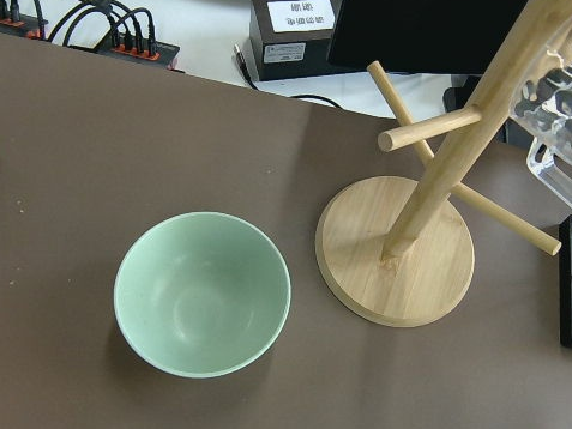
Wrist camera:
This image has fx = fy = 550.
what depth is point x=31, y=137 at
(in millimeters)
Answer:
540 millimetres
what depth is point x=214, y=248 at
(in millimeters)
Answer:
469 millimetres
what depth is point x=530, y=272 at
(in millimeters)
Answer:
526 millimetres
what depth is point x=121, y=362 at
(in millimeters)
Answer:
453 millimetres
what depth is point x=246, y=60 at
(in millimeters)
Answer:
738 millimetres
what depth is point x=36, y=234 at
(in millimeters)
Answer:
496 millimetres
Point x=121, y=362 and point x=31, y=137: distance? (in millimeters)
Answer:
240 millimetres
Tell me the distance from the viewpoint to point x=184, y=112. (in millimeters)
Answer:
570 millimetres
